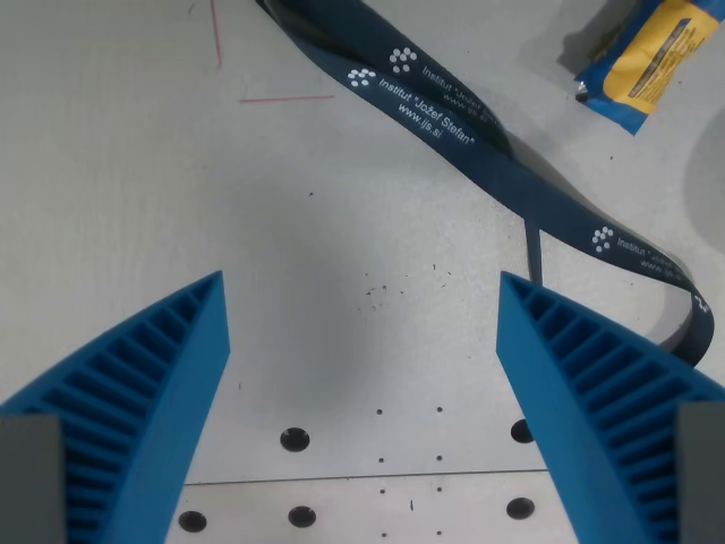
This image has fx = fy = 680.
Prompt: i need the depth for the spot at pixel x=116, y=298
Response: 38.3 cm

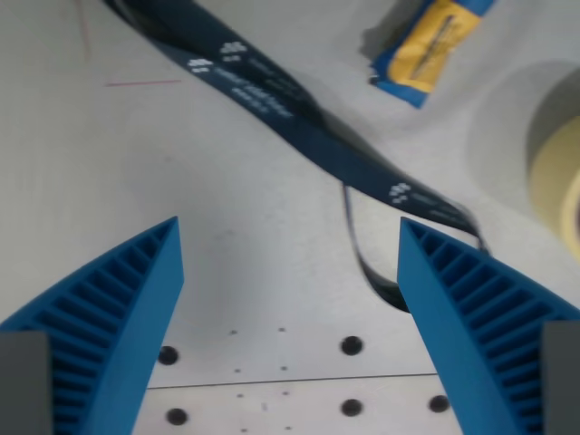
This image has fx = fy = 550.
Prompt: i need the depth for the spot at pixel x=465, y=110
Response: 34.8 cm

